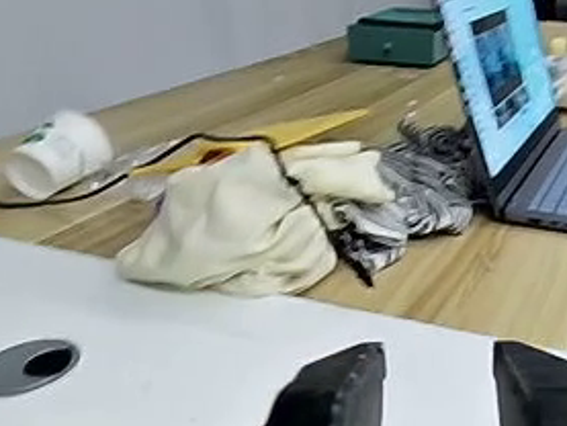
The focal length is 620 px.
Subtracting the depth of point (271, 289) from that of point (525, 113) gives 8.8 inches.
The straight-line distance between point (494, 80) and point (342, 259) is 10.5 inches.
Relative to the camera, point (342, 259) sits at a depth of 21.1 inches.
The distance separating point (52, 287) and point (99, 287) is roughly 1.4 inches.
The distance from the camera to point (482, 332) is 16.6 inches.
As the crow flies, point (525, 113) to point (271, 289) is 15.9 inches.
